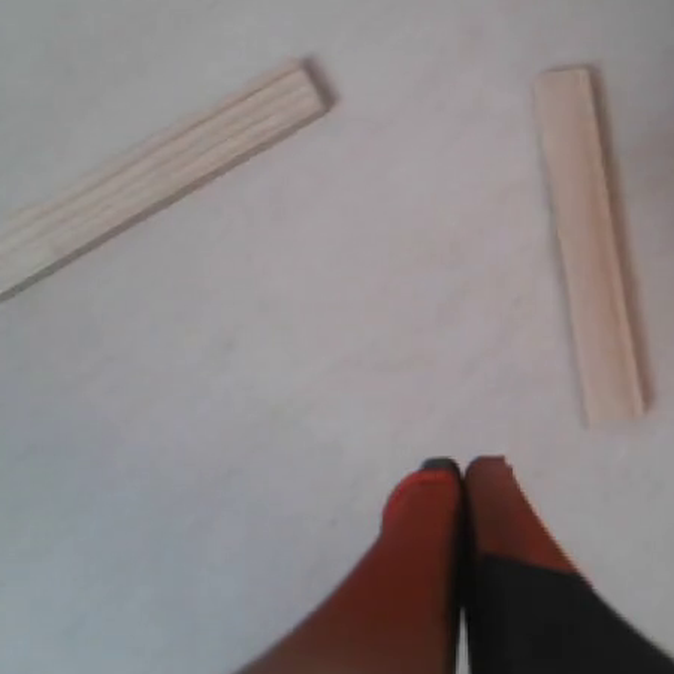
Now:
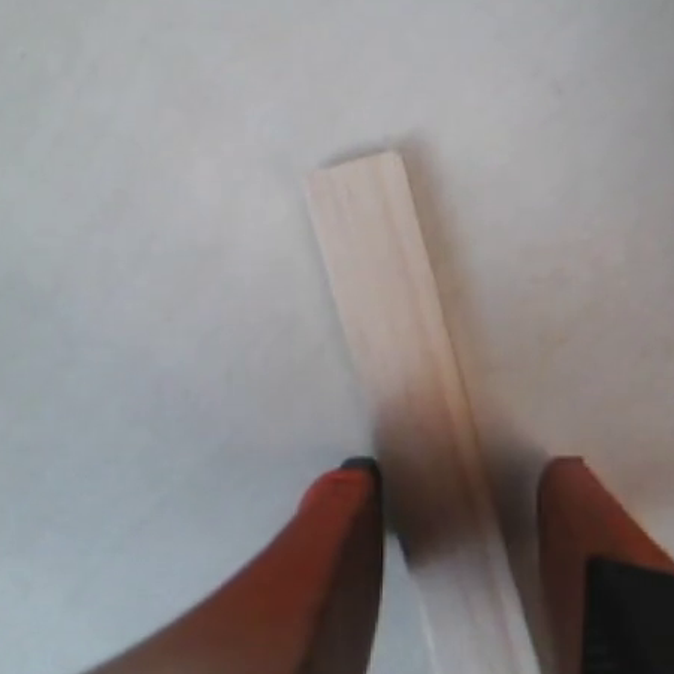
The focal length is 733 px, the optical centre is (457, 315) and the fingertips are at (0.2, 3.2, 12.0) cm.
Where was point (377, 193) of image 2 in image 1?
[572, 93]
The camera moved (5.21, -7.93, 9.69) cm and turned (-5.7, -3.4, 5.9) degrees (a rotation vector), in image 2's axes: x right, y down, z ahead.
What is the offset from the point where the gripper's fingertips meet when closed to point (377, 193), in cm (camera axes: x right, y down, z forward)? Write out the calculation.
Same point in image 1: (572, 93)
Lens distortion: small
With the camera's turn undone = (572, 93) rotated by (5.7, 3.4, -5.9) degrees = (594, -6)
Parallax in x = 594 - 377 = 217 px
Pixels from centre = 594 - 457 = 137 px
Depth = (focal length * move right - pixels from centre * move ahead) / parallax = (733 * 5.21 - 137 * 9.69) / 217 = (3818.93 - 1327.53) / 217 = 2491.4 / 217 = 11.5 cm
Right of the camera = (x - centre x) * depth / focal length = (377 - 457) * 11.5 / 733 = -1.3 cm
Down from the camera = (y - centre y) * depth / focal length = (193 - 315) * 11.5 / 733 = -1.9 cm
From the fingertips = (right, down, depth) - fingertips = (-1.3, -1.9, 11.5) - (0.2, 3.2, 12.0) = (-1.5, -5.1, -0.5) cm
Between the fingers? no
